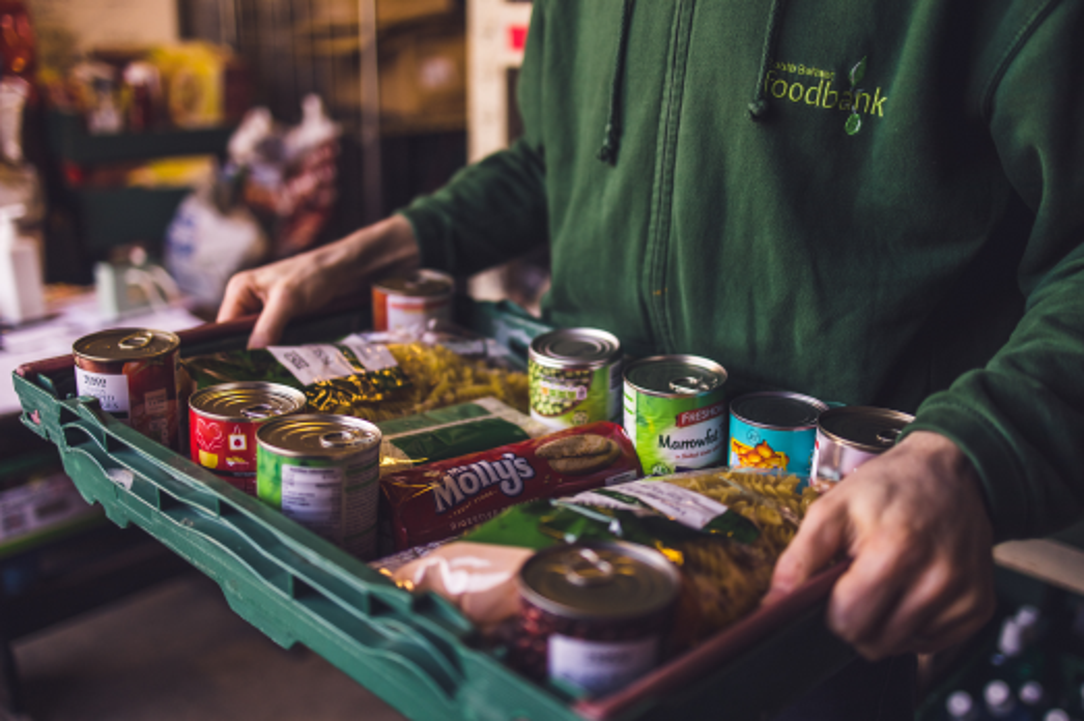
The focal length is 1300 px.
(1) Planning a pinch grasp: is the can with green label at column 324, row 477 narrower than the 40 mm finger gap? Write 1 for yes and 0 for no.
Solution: 0
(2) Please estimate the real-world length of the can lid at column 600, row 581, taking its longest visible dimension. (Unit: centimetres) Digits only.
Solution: 7.7
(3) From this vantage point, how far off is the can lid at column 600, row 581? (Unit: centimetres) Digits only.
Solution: 63.7
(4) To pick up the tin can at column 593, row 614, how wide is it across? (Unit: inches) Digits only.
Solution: 2.9
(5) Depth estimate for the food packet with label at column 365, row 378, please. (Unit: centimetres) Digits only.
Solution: 98.3
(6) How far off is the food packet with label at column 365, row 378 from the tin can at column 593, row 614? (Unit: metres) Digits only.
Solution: 0.424
